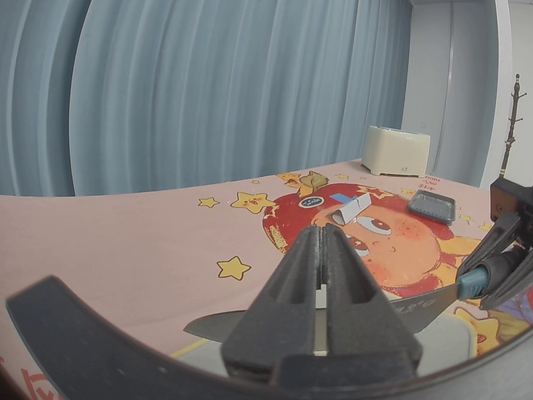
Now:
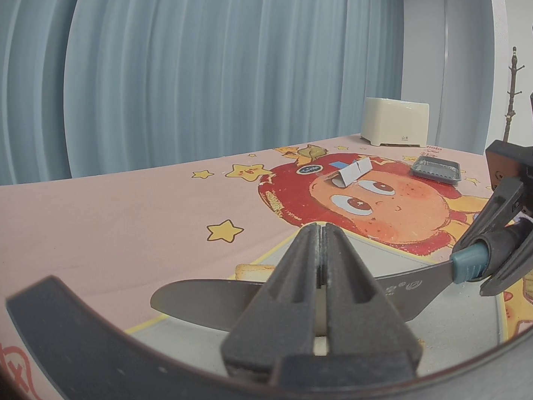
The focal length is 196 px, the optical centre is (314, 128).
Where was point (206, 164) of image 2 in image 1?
[211, 190]
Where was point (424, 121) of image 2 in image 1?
[424, 153]
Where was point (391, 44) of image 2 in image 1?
[396, 66]
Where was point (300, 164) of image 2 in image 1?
[302, 196]
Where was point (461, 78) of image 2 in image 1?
[463, 102]
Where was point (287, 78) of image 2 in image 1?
[292, 97]
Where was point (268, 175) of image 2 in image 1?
[271, 207]
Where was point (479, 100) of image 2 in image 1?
[479, 126]
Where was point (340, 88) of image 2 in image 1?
[343, 109]
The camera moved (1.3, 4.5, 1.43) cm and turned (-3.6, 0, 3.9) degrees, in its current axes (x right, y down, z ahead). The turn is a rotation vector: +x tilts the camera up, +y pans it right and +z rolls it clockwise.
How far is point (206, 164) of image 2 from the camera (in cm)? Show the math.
In image 1: (211, 190)
Lens distortion: too large to triangulate
Depth by eye ≈ 34.9 cm
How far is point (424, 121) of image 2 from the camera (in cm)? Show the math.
In image 1: (424, 153)
Lens distortion: too large to triangulate
Depth by eye ≈ 63.0 cm
